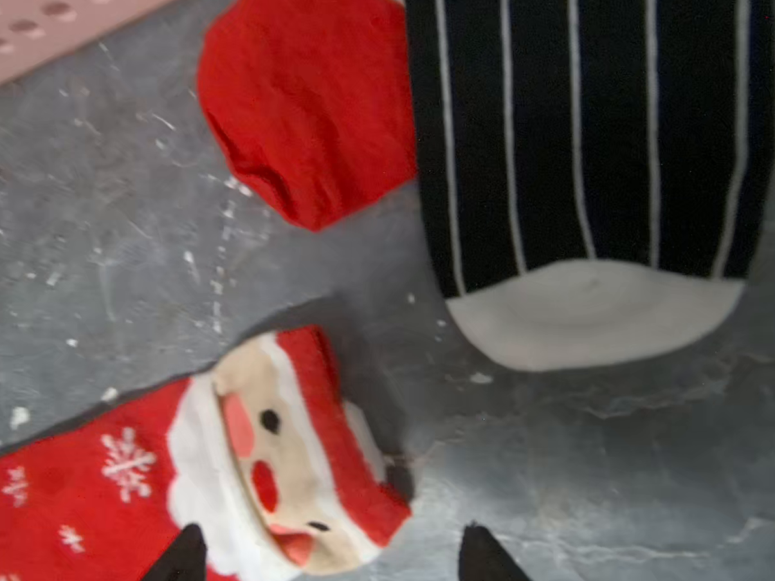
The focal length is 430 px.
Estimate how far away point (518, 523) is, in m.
0.134
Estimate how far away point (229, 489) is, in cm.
15.3
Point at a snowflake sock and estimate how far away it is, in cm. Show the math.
Pixel: (305, 78)
Edge pixels: (198, 81), (406, 62)
Size in pixels = √((406 − 198)² + (81 − 62)²) = 209 px
True size ≈ 7.1 cm
Depth = focal length × true size ÷ size in pixels = 430 × 7.1 ÷ 209 = 14.6 cm
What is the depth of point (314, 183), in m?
0.134
